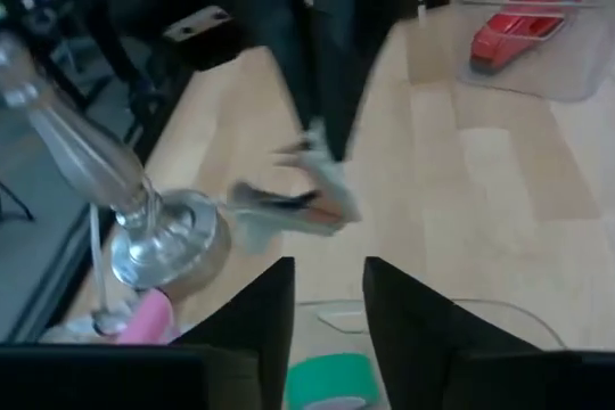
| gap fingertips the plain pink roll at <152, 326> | 213 mm |
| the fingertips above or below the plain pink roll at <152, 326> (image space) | above |
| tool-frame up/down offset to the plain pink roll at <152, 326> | down by 121 mm |
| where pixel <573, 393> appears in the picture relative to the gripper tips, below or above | below |
